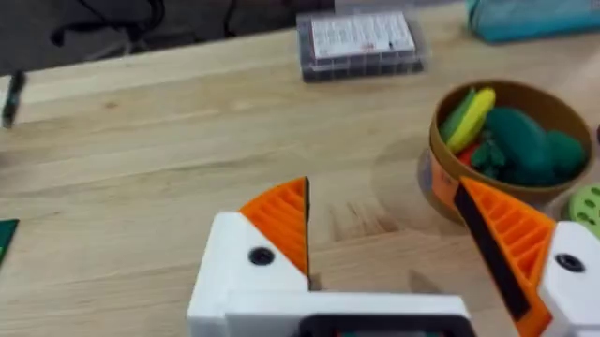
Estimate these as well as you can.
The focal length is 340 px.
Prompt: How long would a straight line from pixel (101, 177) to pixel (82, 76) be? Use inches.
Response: About 5.2 inches

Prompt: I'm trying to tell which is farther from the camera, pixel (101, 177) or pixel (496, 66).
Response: Pixel (101, 177)

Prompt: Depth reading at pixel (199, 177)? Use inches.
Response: About 16.9 inches

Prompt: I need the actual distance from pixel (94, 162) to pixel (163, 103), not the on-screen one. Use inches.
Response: About 4.8 inches

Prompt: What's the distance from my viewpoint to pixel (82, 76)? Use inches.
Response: About 17.3 inches

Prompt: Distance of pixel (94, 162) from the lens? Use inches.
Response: About 17.5 inches

